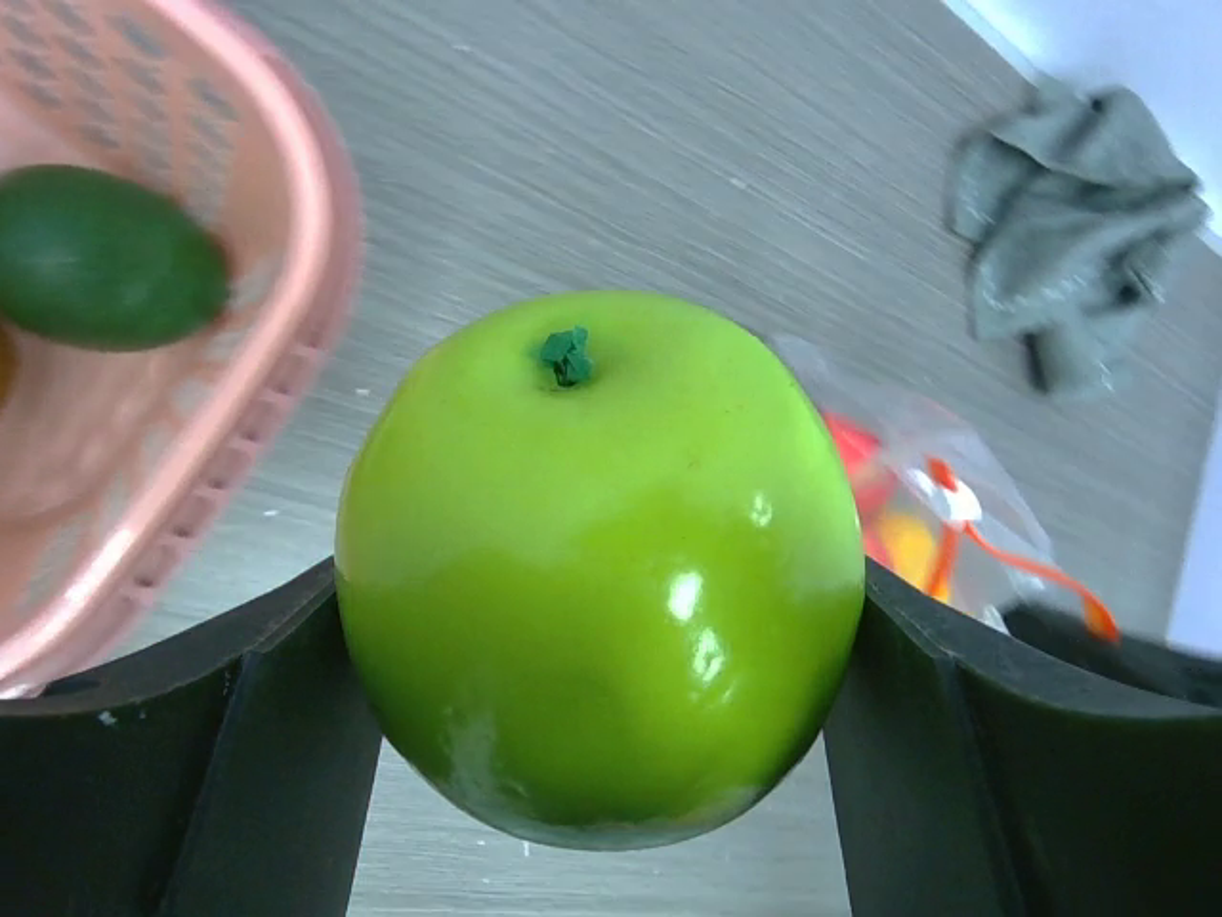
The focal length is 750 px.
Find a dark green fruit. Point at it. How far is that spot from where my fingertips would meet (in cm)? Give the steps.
Where the fingertips would meet: at (600, 547), depth: about 14.9 cm
Dark green fruit: at (105, 255), depth: about 26.6 cm
Ahead = object depth - fingertip depth = 26.6 - 14.9 = 11.7 cm
Right of the fingertips: about -18.0 cm
Down from the fingertips: about -9.1 cm
Distance = sqrt(ahead^2 + right^2 + down^2) = sqrt(11.7^2 + (-18.0)^2 + (-9.1)^2) = 23.3 cm
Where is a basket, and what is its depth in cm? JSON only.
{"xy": [316, 211], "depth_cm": 19.6}
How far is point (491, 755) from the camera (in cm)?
8.8
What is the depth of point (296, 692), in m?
0.094
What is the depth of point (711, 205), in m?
0.464
